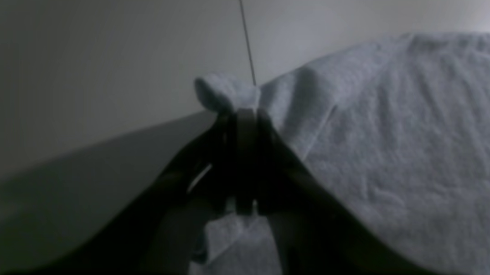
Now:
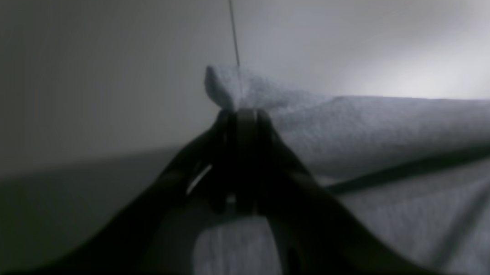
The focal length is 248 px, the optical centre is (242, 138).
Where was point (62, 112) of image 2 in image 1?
[51, 136]
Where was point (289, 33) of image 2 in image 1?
[307, 28]
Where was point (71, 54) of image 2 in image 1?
[62, 72]
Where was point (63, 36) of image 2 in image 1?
[54, 52]
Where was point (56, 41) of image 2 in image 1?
[47, 59]
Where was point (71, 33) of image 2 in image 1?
[62, 49]
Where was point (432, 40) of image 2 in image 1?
[488, 22]
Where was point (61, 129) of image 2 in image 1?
[50, 155]
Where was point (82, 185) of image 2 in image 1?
[71, 217]
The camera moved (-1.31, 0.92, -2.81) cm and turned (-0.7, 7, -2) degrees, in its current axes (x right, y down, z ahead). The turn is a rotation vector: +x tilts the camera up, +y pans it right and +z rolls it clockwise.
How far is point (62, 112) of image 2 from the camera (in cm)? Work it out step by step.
In image 1: (51, 136)
Lens distortion: small
Without the rotation = (51, 136) rotated by (0.7, -7, 2) degrees = (-2, 125)
Parallax in x = -2 − 62 = -64 px
Pixels from centre = -2 − 242 = -244 px
Depth = (focal length × move right − pixels from centre × move ahead) ÷ parallax = (248 × (-1.31) − (-244) × (-2.81)) ÷ (-64) = (-324.88 − 685.64) ÷ (-64) = -1010.52 ÷ (-64) = 15.8 cm
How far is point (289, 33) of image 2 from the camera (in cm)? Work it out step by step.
In image 1: (307, 28)
Lens distortion: small
Without the rotation = (307, 28) rotated by (0.7, -7, 2) degrees = (279, 29)
Parallax in x = 279 − 289 = -10 px
Pixels from centre = 279 − 242 = 37 px
Depth = (focal length × move right − pixels from centre × move ahead) ÷ parallax = (248 × (-1.31) − 37 × (-2.81)) ÷ (-10) = (-324.88 − (-103.97)) ÷ (-10) = -220.91 ÷ (-10) = 22.1 cm
